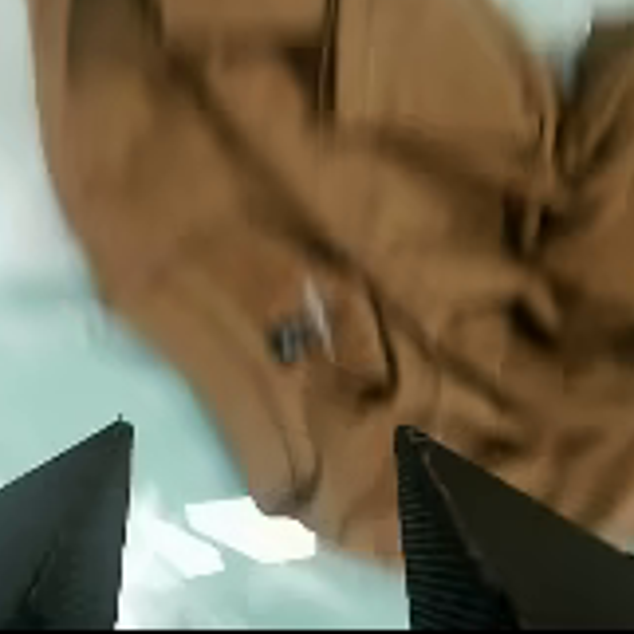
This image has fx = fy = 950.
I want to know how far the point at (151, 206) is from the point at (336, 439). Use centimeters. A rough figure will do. The distance is about 12 centimeters.
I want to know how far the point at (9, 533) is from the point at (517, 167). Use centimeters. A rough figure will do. The distance is about 32 centimeters.
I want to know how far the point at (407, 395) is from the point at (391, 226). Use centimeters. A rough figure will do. The distance is about 7 centimeters.
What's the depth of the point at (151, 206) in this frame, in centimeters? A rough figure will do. The depth is 29 centimeters.
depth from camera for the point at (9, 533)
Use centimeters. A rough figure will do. The point at (9, 533) sits about 8 centimeters away.
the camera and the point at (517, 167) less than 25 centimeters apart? no
